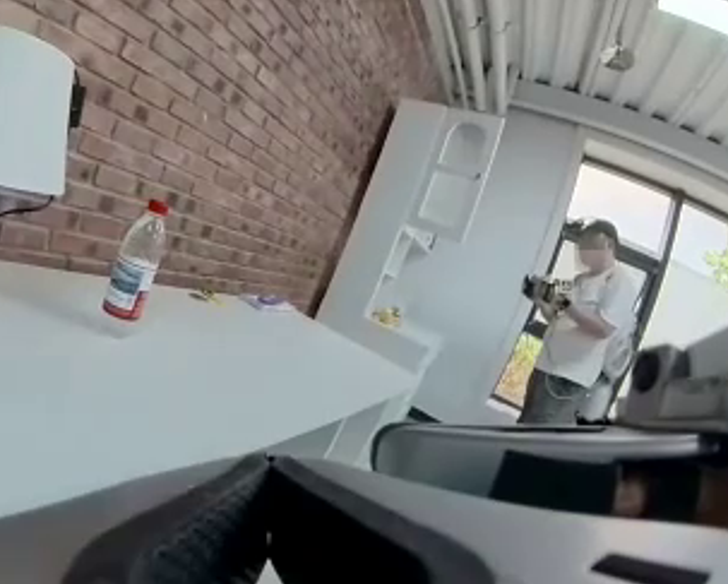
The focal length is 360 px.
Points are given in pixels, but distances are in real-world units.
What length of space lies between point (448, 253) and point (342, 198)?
142.1 cm

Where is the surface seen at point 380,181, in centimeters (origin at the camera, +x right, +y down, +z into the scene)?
(10.0, -57.3, 186.7)

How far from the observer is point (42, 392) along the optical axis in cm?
27.8

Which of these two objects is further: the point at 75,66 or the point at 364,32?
the point at 364,32

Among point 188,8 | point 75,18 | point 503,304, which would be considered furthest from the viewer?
point 503,304

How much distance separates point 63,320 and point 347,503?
0.577m

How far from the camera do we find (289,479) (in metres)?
0.092

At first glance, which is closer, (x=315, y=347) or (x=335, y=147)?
(x=315, y=347)

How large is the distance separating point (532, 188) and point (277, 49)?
247.2 centimetres

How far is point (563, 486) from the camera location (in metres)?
0.096

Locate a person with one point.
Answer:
(585,313)

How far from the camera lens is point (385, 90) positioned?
71.11 inches

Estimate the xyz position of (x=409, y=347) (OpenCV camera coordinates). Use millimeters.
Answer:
(225, 269, 1803)

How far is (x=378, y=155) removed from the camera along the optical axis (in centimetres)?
201.5

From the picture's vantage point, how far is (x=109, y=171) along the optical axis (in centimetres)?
67.0

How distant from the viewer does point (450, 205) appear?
5.903 ft

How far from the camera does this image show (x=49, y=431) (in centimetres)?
24.3

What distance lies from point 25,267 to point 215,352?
44.0cm
